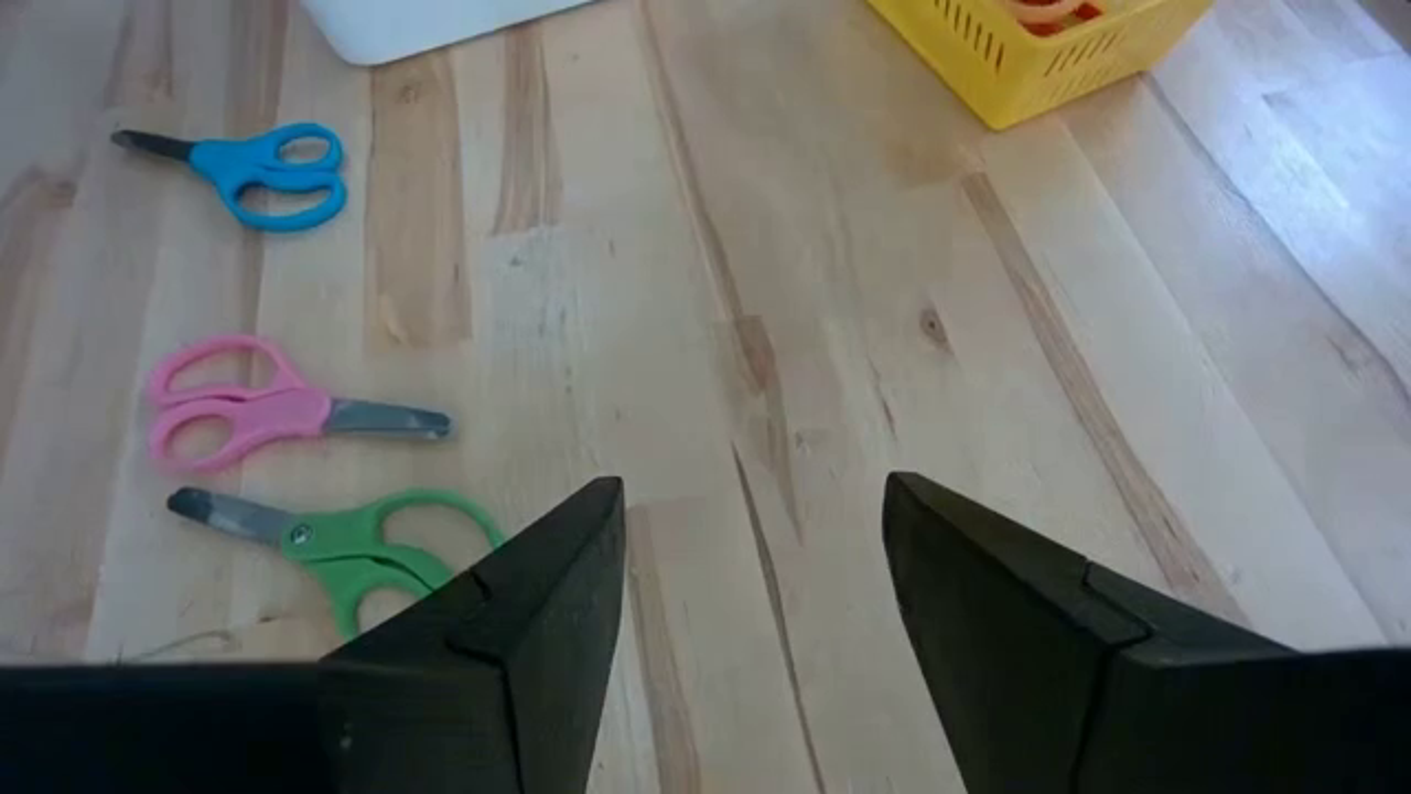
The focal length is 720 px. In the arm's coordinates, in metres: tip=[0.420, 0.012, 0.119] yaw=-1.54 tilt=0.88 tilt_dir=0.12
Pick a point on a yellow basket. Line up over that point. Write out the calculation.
Yellow basket: at (1017, 73)
Spot straight below the gripper: (782, 654)
Gap right in the picture ≈ 0.103 m
Gap up in the picture ≈ 0.207 m
Picture right, in the arm's axes = (cos(yaw), sin(yaw)) = (cos(-1.54), sin(-1.54)) = (0.031, -1.000)
Picture up, in the arm's axes = (-sin(yaw), cos(yaw)) = (1.000, 0.031)
Move = gap right × picture right + gap up × picture up = 0.103 × (0.031, -1.000) + 0.207 × (1.000, 0.031) = (0.210, -0.097) m
Target = tip + move = (0.420, 0.012) + (0.210, -0.097) = (0.630, -0.085) m
Distance to move = √(0.210² + (-0.097)²) = 0.231 m
Lined up to begin with (within 0.02 m)? 0.231 ≥ 0.02, so no
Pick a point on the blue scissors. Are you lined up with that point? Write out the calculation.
Blue scissors: at (237, 164)
Spot straight below the gripper: (782, 654)
Gap right in the picture ≈ -0.231 m
Gap up in the picture ≈ 0.206 m
Picture right, in the arm's axes = (cos(yaw), sin(yaw)) = (cos(-1.54), sin(-1.54)) = (0.031, -1.000)
Picture up, in the arm's axes = (-sin(yaw), cos(yaw)) = (1.000, 0.031)
Move = gap right × picture right + gap up × picture up = -0.231 × (0.031, -1.000) + 0.206 × (1.000, 0.031) = (0.199, 0.237) m
Target = tip + move = (0.420, 0.012) + (0.199, 0.237) = (0.619, 0.249) m
Distance to move = √(0.199² + 0.237²) = 0.309 m
Lined up (within 0.02 m)? 0.309 ≥ 0.02, so no
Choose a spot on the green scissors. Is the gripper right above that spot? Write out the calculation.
Green scissors: at (331, 541)
Spot straight below the gripper: (782, 654)
Gap right in the picture ≈ -0.148 m
Gap up in the picture ≈ 0.036 m
Picture right, in the arm's axes = (cos(yaw), sin(yaw)) = (cos(-1.54), sin(-1.54)) = (0.031, -1.000)
Picture up, in the arm's axes = (-sin(yaw), cos(yaw)) = (1.000, 0.031)
Move = gap right × picture right + gap up × picture up = -0.148 × (0.031, -1.000) + 0.036 × (1.000, 0.031) = (0.031, 0.149) m
Target = tip + move = (0.420, 0.012) + (0.031, 0.149) = (0.451, 0.161) m
Distance to move = √(0.031² + 0.149²) = 0.152 m
Lined up (within 0.02 m)? 0.152 ≥ 0.02, so no
